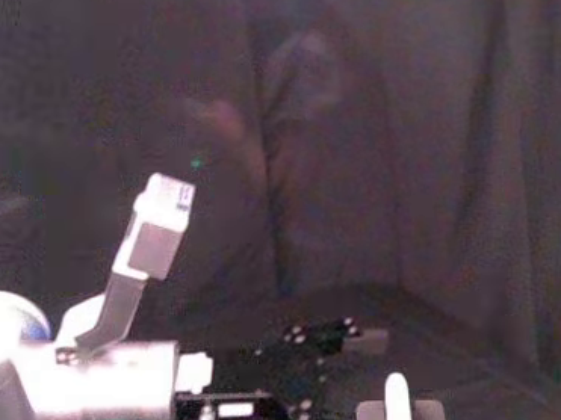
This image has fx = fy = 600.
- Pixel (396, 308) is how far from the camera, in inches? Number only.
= 31.8
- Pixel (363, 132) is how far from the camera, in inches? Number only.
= 32.7
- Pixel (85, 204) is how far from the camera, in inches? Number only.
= 31.1
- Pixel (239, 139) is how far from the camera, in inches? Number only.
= 31.6
